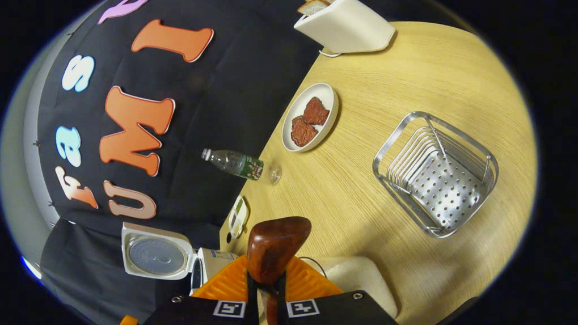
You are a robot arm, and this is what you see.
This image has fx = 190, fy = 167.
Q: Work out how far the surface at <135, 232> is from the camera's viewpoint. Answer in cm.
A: 32.4
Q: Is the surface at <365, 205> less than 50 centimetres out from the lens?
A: Yep
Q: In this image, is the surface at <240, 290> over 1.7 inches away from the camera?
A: Yep
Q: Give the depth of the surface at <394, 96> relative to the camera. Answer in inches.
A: 10.1
